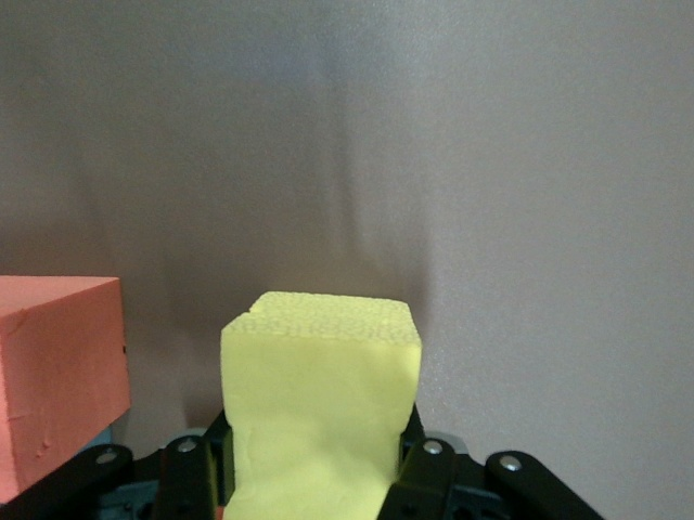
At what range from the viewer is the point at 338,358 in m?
0.117

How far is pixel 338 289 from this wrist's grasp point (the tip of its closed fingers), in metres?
0.053

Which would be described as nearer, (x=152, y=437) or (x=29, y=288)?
(x=29, y=288)

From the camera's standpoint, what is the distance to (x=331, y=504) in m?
0.127

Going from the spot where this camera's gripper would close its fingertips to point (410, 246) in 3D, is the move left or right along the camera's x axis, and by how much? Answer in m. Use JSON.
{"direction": "right", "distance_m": 0.035}

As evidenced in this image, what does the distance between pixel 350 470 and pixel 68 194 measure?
0.504ft

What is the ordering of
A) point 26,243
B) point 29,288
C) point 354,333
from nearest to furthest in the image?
point 354,333 < point 29,288 < point 26,243

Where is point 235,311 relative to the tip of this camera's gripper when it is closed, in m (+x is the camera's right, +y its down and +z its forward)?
(-0.038, -0.042, 0.014)

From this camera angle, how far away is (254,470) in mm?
125

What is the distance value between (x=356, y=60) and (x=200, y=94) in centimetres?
6.3

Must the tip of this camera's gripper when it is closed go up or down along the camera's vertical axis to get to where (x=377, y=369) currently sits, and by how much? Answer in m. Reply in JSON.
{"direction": "up", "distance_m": 0.033}

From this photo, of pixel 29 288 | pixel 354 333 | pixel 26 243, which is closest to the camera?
pixel 354 333

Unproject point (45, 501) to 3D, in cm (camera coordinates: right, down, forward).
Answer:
(-6.6, 5.1, 9.1)

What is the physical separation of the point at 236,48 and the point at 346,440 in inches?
5.81

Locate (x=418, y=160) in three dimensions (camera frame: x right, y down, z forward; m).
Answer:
(0.027, -0.042, 0.168)

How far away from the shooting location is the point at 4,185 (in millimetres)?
170

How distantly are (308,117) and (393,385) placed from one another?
0.108 meters

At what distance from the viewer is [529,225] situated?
172mm

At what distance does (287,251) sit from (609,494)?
0.183 m

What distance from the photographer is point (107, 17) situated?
0.526 feet

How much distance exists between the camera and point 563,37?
6.33 inches

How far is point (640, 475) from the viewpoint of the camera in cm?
18.9

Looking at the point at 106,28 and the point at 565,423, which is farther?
the point at 565,423

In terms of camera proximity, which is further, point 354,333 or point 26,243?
point 26,243

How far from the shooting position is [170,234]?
0.568 feet

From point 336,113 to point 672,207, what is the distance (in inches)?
5.60

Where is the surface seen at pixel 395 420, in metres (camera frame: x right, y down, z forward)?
(0.013, 0.045, 0.121)
